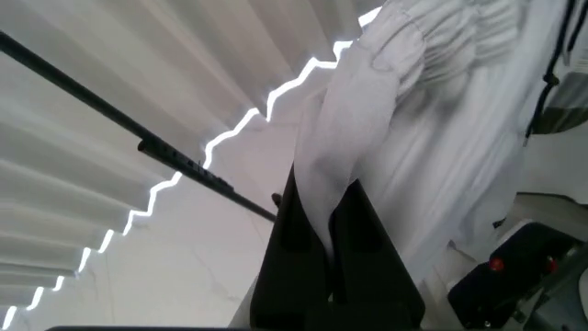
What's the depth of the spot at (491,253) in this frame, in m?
approximately 0.673 m
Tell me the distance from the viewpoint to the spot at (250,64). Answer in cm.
approximately 132.1 cm
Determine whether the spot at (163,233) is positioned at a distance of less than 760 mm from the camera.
no
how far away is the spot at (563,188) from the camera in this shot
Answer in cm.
approximately 87.9 cm
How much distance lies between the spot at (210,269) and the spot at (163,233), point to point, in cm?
approximately 34.7 cm
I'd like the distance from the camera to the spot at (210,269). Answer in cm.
approximately 124.4 cm
